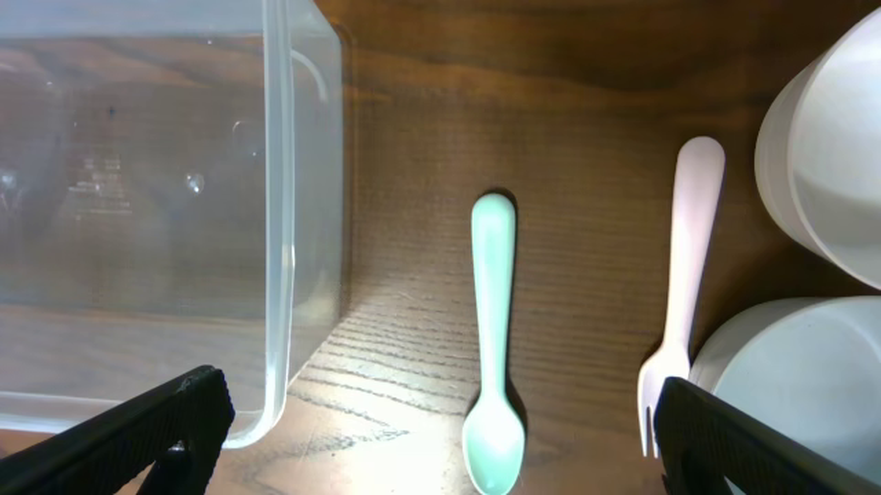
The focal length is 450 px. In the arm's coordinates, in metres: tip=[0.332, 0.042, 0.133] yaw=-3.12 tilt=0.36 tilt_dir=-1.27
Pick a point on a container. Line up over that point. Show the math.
Container: pixel (172, 95)
Spot straight below the gripper: (466, 288)
Gap right in the image ~ -0.164 m
Gap up in the image ~ 0.105 m
Image right, in the arm's axes = (cos(yaw), sin(yaw)) = (cos(-3.12), sin(-3.12)) = (-1.000, -0.022)
Image up, in the arm's axes = (-sin(yaw), cos(yaw)) = (0.022, -1.000)
Move = gap right * image right + gap up * image up = -0.164 * (-1.000, -0.022) + 0.105 * (0.022, -1.000) = (0.166, -0.101) m
Target = tip + move = (0.332, 0.042) + (0.166, -0.101) = (0.498, -0.059) m
Distance to move = sqrt(0.166**2 + (-0.101)**2) = 0.194 m
Already lined up (within 0.02 m)? 0.194 >= 0.02, so no
